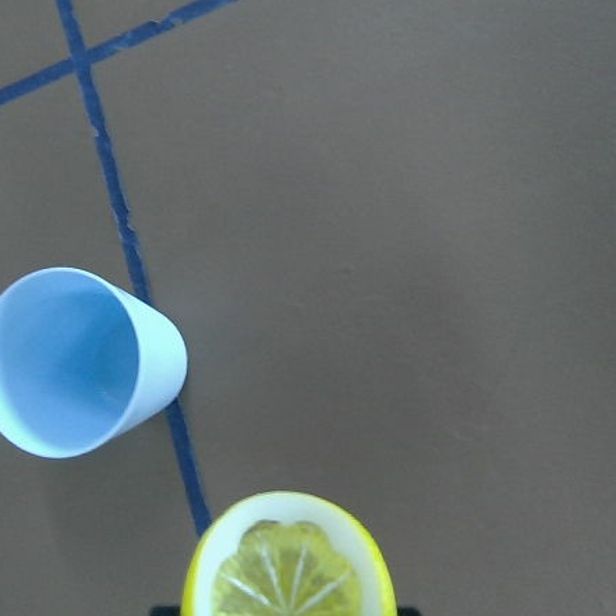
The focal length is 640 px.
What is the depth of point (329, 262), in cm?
32.2
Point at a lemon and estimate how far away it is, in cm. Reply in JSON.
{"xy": [286, 562], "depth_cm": 13.9}
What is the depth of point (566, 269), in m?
0.294
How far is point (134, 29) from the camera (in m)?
0.364
